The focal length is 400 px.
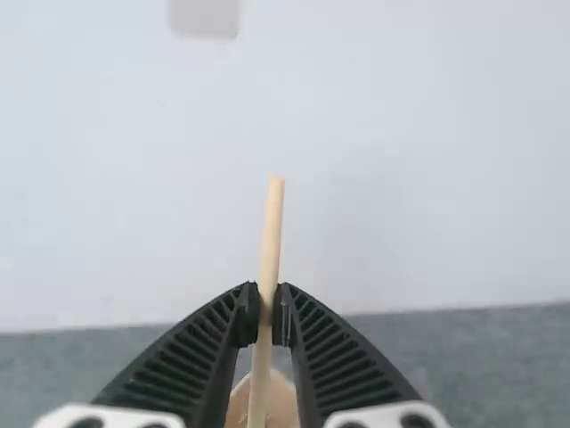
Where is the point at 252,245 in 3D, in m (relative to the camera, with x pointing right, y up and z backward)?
(-0.048, -0.036, -0.465)

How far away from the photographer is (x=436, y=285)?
0.52 m

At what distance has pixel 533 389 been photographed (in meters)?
0.43

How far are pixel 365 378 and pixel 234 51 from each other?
0.32 metres

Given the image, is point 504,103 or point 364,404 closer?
point 364,404

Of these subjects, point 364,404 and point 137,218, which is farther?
point 137,218

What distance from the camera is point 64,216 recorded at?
42.6cm

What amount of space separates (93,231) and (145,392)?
0.41 metres

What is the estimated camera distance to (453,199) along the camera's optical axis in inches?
17.76

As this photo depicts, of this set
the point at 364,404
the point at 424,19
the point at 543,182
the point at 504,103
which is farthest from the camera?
the point at 543,182

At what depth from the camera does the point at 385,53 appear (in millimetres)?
359

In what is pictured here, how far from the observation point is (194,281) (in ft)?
1.60

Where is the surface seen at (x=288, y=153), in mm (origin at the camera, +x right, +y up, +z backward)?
(-6, 61, -405)

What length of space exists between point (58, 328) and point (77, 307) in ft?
0.10

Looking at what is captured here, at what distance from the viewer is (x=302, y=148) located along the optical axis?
40.3cm

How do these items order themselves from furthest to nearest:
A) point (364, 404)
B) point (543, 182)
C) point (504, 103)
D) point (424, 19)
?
point (543, 182)
point (504, 103)
point (424, 19)
point (364, 404)

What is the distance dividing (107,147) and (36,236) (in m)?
0.14

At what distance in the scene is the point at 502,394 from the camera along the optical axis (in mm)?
425

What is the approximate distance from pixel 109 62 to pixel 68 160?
4.31 inches

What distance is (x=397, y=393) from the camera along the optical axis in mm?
82

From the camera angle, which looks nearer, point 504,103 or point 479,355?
point 504,103

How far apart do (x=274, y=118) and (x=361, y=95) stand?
0.08m

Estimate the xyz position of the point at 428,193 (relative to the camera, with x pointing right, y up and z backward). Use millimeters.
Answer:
(149, 23, -445)
